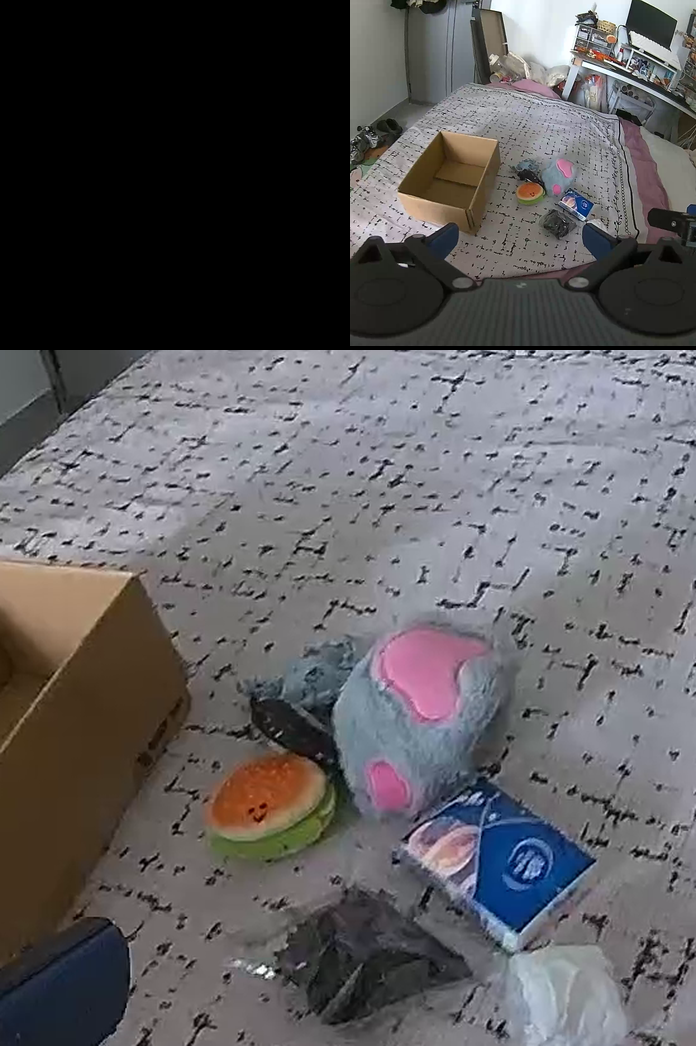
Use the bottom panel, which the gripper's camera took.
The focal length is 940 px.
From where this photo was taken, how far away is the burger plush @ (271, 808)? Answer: 42.6 cm.
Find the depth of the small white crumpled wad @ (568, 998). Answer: 33.7 cm.
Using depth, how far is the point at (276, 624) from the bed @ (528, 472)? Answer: 21.4 cm.
